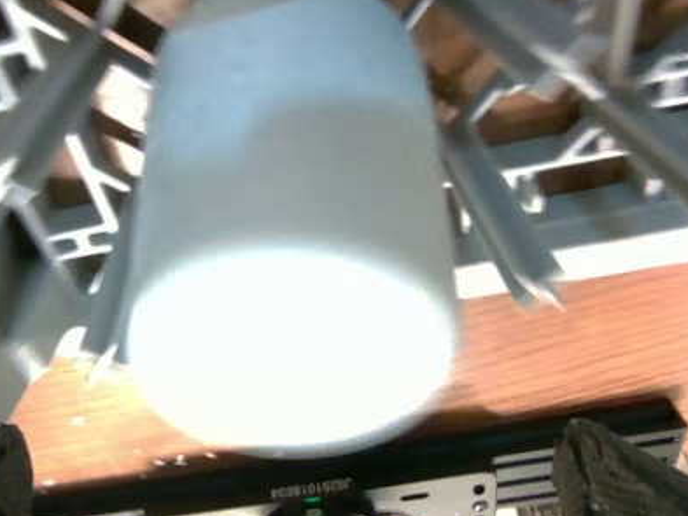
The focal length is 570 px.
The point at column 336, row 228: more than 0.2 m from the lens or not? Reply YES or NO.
NO
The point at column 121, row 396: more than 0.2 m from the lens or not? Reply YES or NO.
YES
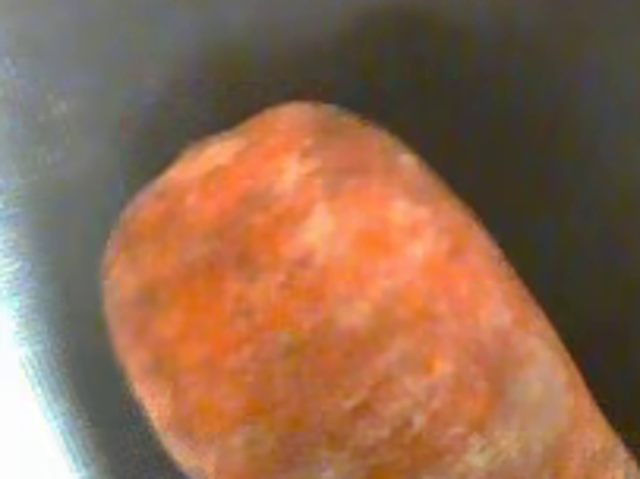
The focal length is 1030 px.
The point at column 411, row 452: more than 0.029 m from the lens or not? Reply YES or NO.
YES
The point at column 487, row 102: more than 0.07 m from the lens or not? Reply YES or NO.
YES
